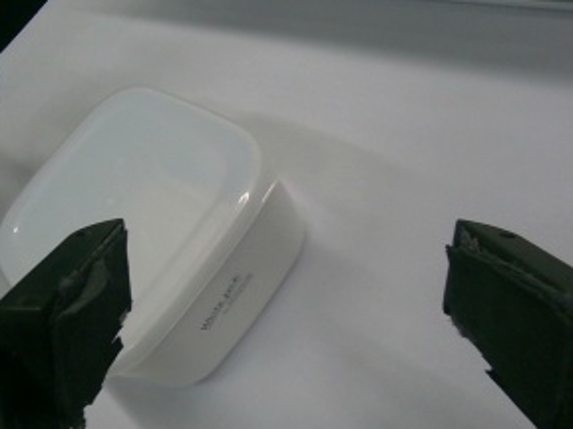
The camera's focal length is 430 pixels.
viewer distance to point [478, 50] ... 22.8 cm
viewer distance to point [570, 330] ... 6.6 cm
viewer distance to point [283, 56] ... 28.2 cm
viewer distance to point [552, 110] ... 19.9 cm
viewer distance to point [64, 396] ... 6.3 cm
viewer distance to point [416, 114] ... 22.3 cm
